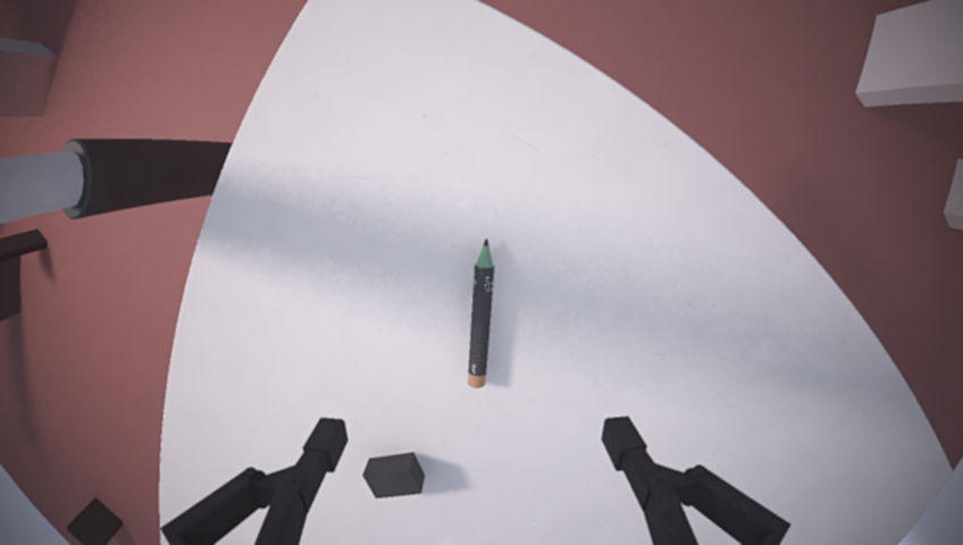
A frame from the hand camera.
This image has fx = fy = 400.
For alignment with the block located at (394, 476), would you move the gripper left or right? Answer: Left
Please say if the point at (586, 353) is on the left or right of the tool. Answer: Right
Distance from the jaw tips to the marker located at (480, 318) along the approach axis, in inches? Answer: 5.9 in
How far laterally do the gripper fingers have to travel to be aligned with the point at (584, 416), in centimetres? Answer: Right by 9.6 cm
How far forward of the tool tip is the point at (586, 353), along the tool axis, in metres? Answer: 0.162 m
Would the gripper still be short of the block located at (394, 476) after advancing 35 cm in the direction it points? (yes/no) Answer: No
